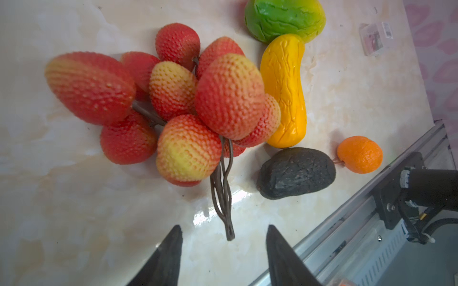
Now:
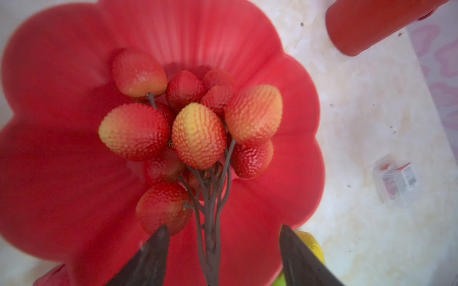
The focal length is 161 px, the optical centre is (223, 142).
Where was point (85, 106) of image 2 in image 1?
out of view
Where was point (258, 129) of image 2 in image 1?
moved
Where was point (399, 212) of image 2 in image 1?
[376, 70]
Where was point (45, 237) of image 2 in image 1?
out of view
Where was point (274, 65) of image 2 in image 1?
out of view
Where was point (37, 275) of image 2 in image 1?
out of view
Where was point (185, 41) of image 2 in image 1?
out of view
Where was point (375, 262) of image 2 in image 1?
[357, 91]
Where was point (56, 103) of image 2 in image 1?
out of view
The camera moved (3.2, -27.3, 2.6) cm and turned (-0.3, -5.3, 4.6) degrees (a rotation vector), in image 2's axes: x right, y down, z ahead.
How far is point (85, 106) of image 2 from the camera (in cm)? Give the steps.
Same point in image 1: out of view, so can't triangulate
Depth ≈ 12.6 cm
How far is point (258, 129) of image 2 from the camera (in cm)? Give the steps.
Same point in image 1: it moved, so can't triangulate
Depth ≈ 9.3 cm
